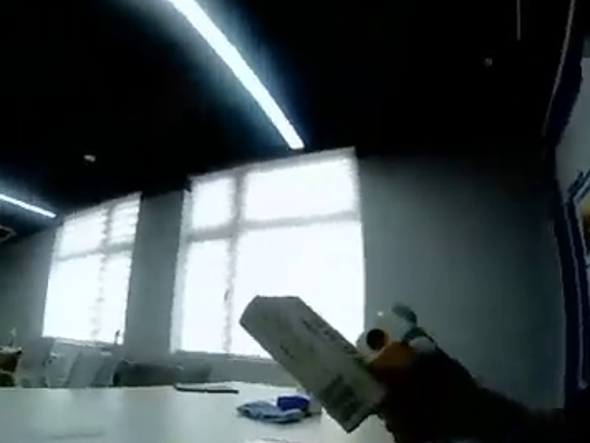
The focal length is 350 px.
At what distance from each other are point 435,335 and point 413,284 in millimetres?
409

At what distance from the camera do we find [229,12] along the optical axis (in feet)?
6.535

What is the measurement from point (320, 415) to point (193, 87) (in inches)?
104.44

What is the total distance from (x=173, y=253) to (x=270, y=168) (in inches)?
52.28

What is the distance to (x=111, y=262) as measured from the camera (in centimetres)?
384.4

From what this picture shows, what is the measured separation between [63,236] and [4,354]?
2.485 m

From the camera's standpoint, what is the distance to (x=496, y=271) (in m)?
2.278

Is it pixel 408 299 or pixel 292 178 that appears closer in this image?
pixel 408 299

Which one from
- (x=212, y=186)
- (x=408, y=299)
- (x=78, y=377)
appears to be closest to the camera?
(x=78, y=377)

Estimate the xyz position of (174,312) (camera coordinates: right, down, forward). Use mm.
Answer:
(-1176, 880, 3209)

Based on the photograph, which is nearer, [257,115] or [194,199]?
[257,115]

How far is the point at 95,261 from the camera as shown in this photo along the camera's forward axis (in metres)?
3.976

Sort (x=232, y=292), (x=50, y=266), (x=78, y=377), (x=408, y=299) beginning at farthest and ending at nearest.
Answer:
(x=50, y=266), (x=232, y=292), (x=408, y=299), (x=78, y=377)

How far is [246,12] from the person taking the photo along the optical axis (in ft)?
6.598

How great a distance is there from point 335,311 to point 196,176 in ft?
7.050

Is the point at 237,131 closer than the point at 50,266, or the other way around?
the point at 237,131

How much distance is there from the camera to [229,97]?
2.917 meters

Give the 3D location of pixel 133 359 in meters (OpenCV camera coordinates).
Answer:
(-1.698, 1.421, 3.207)

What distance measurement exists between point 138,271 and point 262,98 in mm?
2401

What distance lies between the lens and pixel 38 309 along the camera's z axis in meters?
4.086

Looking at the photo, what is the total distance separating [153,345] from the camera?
124.62 inches

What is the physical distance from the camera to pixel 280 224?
3.133 metres

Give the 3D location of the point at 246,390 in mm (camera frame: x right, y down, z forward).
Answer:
(-237, 867, 1645)
